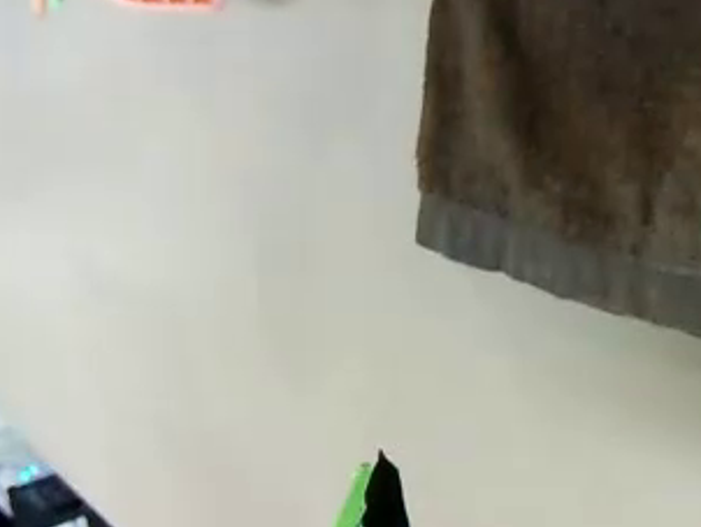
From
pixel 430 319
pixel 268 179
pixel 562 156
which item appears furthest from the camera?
pixel 268 179

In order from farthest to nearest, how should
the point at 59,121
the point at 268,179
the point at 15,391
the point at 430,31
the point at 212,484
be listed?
the point at 15,391, the point at 59,121, the point at 212,484, the point at 268,179, the point at 430,31

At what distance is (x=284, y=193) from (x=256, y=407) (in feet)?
0.335

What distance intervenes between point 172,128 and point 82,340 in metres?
0.179

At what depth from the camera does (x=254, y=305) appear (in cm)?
35.6

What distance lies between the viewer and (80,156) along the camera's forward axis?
452 mm

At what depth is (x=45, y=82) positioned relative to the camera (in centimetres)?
47.1

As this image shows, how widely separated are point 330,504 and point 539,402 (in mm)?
127

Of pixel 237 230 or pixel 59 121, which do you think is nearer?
pixel 237 230

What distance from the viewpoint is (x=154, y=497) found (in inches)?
18.59

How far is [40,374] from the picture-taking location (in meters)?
0.566

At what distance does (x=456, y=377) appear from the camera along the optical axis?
281mm

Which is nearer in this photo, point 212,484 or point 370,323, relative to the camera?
point 370,323

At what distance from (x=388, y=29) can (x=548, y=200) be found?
8.8 cm

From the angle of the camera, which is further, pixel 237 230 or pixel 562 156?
pixel 237 230

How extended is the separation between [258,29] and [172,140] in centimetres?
8.2

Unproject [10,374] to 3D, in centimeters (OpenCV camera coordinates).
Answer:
(-26.4, 8.6, 61.7)

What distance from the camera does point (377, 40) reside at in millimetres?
276

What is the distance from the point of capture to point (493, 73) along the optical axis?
8.93 inches

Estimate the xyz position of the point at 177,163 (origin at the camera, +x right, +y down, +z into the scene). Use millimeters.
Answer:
(-79, -44, 379)

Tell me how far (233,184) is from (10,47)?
0.253 meters

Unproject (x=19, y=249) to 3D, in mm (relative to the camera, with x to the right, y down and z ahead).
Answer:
(-225, -8, 547)

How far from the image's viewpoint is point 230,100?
0.340 m
